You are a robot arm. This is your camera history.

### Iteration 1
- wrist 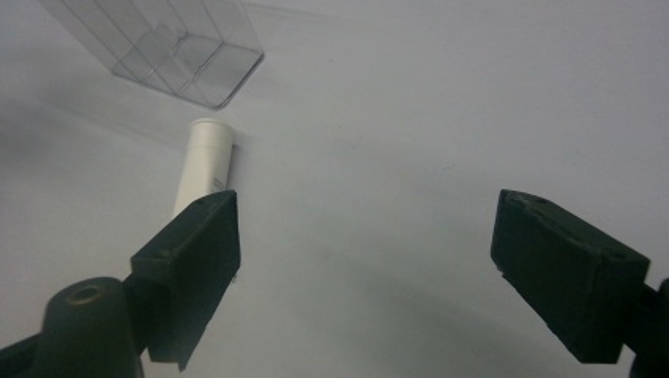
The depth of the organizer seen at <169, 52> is 0.192 meters.
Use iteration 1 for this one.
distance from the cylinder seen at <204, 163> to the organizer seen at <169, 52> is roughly 0.067 meters

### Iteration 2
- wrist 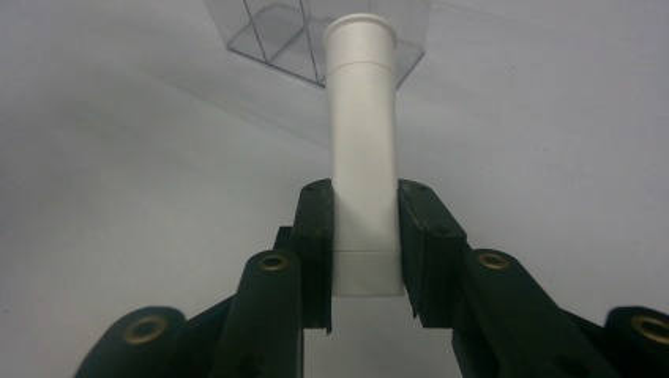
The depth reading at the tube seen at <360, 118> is 0.087 meters.
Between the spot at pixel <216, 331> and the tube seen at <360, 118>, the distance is 0.058 meters.
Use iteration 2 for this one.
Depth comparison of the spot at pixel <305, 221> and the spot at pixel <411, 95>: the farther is the spot at pixel <411, 95>.
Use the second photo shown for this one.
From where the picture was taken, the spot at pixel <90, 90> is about 0.228 meters away.

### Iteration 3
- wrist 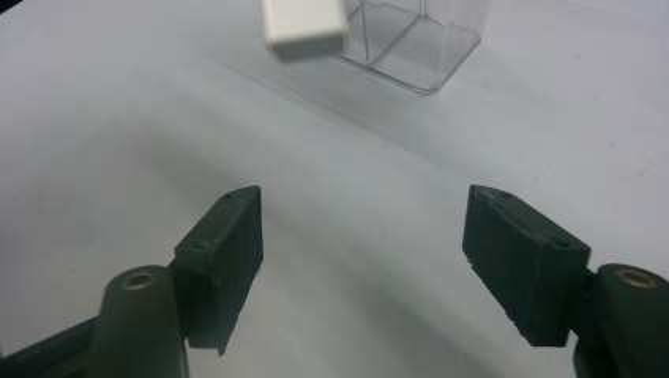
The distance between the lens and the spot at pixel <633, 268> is 0.065 meters.
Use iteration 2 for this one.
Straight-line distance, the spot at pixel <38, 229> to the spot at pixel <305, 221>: 0.177 meters.
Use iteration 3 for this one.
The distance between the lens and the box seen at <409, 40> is 0.209 meters.
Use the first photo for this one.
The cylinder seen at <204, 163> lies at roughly 0.186 meters from the camera.
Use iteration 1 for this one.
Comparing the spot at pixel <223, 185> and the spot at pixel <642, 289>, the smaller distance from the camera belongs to the spot at pixel <642, 289>.
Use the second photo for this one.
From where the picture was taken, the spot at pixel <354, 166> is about 0.086 meters away.
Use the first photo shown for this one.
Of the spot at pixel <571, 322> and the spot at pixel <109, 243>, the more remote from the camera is the spot at pixel <109, 243>.
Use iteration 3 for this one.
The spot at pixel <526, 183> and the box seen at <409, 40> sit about 0.112 meters from each other.
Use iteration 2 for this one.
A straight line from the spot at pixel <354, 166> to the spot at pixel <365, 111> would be 0.015 meters long.
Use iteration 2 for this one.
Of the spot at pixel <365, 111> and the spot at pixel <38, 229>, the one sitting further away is the spot at pixel <38, 229>.
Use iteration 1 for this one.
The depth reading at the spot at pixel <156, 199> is 0.206 meters.
